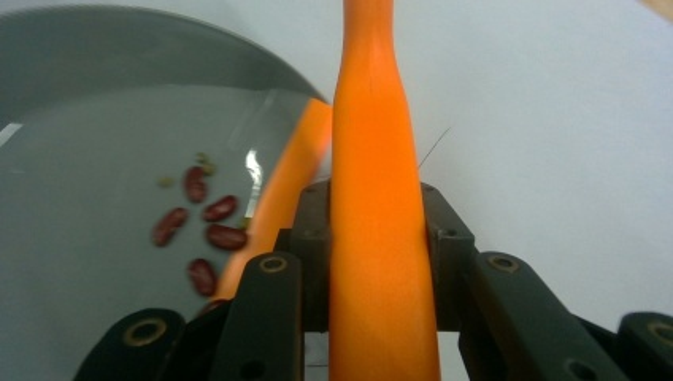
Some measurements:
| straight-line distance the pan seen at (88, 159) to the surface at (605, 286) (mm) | 236 |
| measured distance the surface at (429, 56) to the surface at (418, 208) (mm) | 142 |
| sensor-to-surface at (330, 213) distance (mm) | 89 |
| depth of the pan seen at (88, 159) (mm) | 159 |
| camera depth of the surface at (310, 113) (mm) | 175 |
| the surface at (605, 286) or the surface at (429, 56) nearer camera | surface at (605, 286) |
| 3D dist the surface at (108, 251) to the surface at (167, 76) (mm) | 95 |
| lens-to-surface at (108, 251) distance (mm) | 141 |
